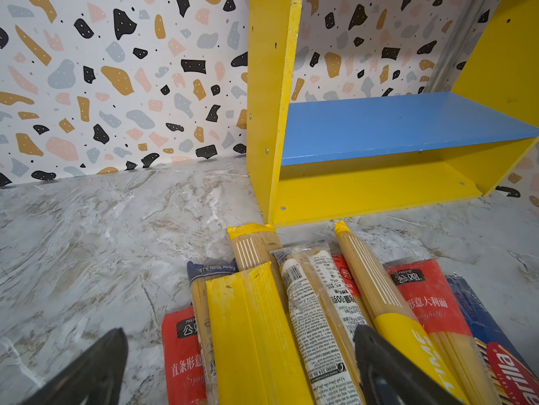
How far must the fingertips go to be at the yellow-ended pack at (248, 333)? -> Approx. 15.6 centimetres
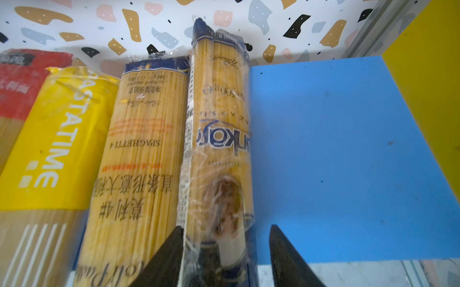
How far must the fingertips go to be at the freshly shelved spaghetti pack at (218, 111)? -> Approx. 9.1 centimetres
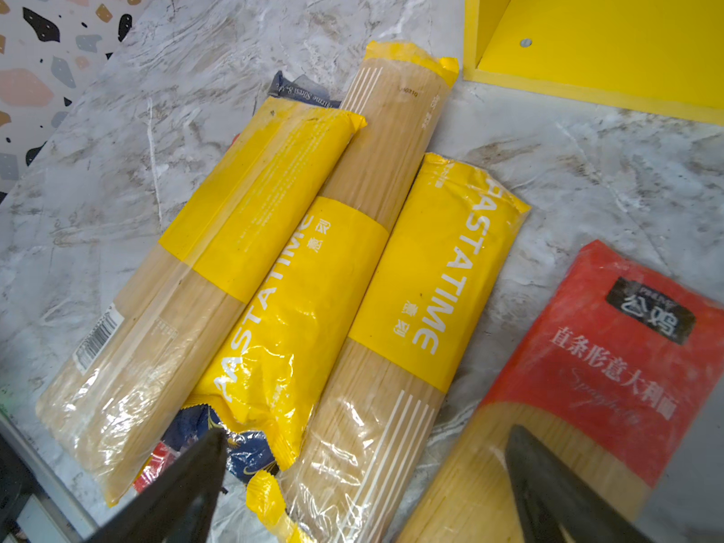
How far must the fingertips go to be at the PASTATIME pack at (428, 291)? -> Approx. 11.9 centimetres
